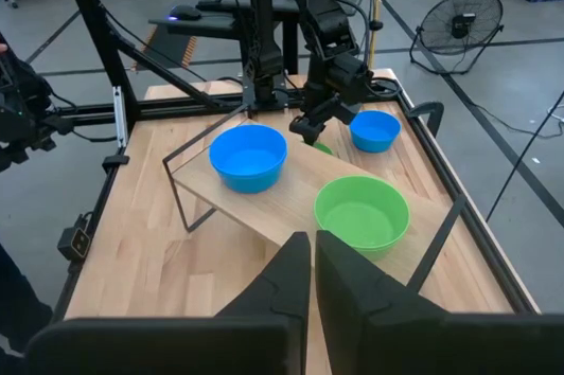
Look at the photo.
the green bowl at (x=362, y=211) left-right offset relative to the gripper: Right by 10.1 centimeters.
the green bowl at (x=362, y=211) forward separation from the gripper tips along the approach axis: 33.7 centimeters.
